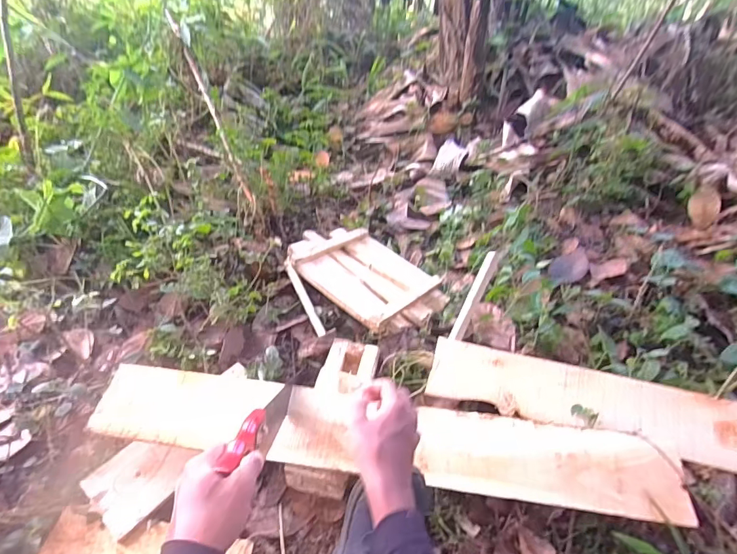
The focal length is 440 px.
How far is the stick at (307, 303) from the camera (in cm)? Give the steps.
Opposite edges: (286, 260), (322, 336)
True span: about 18.3 cm
Span in pixels = sqrt((322 - 286)^2 + (336 - 260)^2) = 84 px
Depth = focal length * true span / span in pixels = 440 * 18.3 / 84 = 95.9 cm
